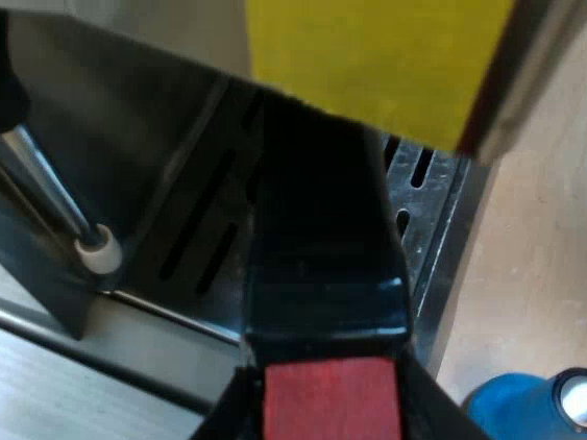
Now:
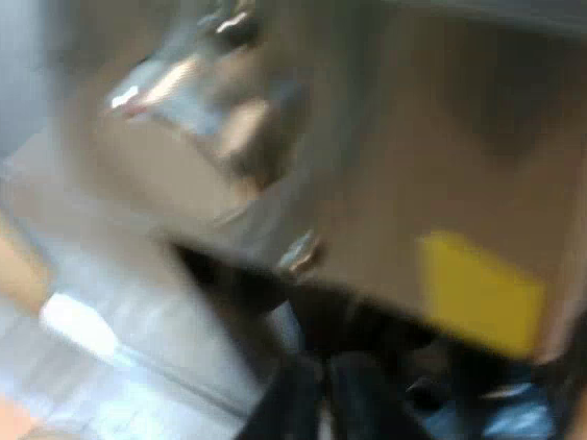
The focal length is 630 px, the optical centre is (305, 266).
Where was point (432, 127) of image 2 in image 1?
out of view
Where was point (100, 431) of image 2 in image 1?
out of view
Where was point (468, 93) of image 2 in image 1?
out of view
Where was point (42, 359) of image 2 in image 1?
out of view
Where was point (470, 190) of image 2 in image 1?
out of view
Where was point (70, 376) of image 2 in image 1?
out of view
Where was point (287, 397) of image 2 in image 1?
on the gripper
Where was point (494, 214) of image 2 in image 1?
out of view
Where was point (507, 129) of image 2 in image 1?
out of view
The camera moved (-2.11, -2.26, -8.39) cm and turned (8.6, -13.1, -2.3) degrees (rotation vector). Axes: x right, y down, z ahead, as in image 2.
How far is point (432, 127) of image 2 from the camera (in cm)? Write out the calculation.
In image 1: out of view, so can't triangulate
Estimated depth ≈ 11.6 cm
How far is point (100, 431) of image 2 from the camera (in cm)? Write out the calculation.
In image 1: out of view, so can't triangulate
Estimated depth ≈ 34.3 cm
